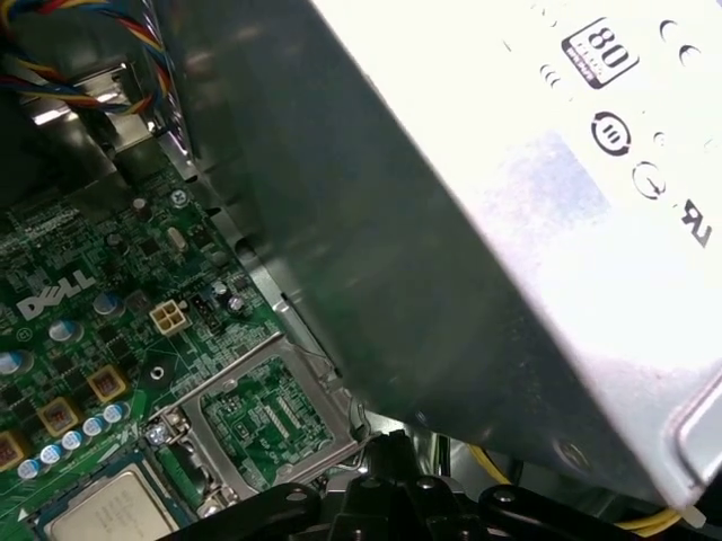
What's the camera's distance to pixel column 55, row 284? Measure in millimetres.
About 168 mm from the camera.
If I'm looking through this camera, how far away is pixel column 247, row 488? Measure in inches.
6.6 in, roughly.
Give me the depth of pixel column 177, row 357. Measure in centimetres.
Close to 17.3 cm.
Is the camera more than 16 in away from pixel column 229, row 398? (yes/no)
No
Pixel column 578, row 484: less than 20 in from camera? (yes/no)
Yes
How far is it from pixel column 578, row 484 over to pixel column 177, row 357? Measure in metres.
Somewhere around 0.192 m.
